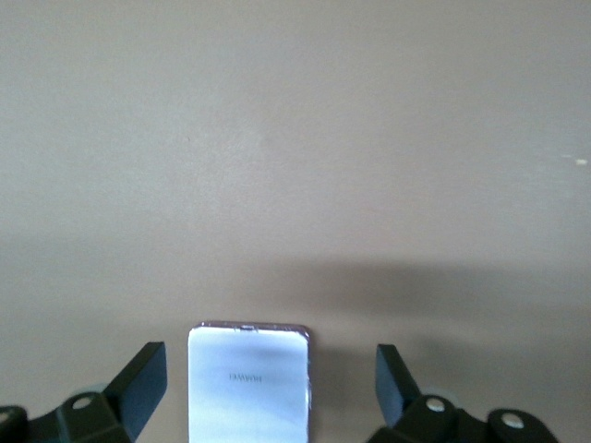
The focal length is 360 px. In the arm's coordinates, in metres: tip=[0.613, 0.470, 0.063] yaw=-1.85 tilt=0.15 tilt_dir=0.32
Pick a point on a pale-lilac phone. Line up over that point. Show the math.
Pale-lilac phone: pixel (249, 379)
Going straight down, the gripper lands at: (289, 316)
Error right in the picture ≈ -0.023 m
Error up in the picture ≈ -0.036 m
Picture right, in the arm's axes = (cos(yaw), sin(yaw)) = (cos(-1.85), sin(-1.85)) = (-0.276, -0.961)
Picture up, in the arm's axes = (-sin(yaw), cos(yaw)) = (0.961, -0.276)
Move = error right * picture right + error up * picture up = -0.023 * (-0.276, -0.961) + (-0.036) * (0.961, -0.276) = (-0.028, 0.032) m
Target = tip + move = (0.613, 0.470) + (-0.028, 0.032) = (0.585, 0.502) m
Distance to move = sqrt((-0.028)^2 + 0.032^2) = 0.043 m
Lined up before the move (within 0.02 m)? 0.043 >= 0.02, so no
